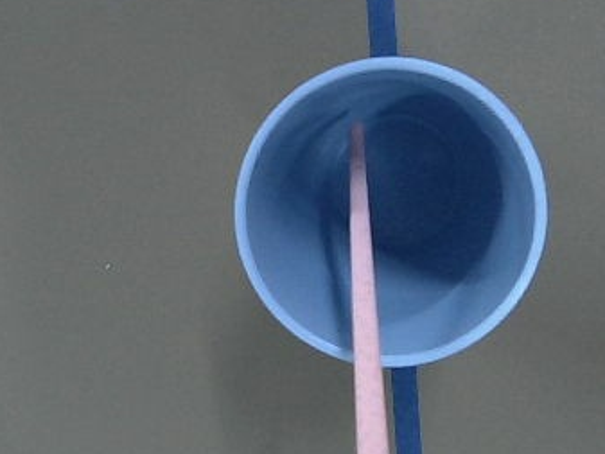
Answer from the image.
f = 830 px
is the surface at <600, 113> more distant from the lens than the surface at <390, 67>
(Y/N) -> Y
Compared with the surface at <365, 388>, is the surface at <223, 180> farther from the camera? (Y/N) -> Y
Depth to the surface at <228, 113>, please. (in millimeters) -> 319
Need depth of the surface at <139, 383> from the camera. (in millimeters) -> 340
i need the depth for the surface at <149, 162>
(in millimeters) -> 326
